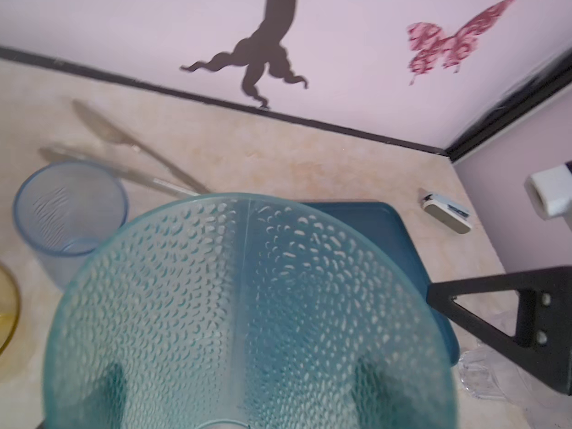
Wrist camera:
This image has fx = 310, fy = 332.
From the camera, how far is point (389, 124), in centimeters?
Approx. 77.0 cm
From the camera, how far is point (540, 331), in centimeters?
Approx. 21.2 cm
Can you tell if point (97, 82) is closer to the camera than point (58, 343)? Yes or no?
No
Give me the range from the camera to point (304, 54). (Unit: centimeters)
Approx. 55.8 cm
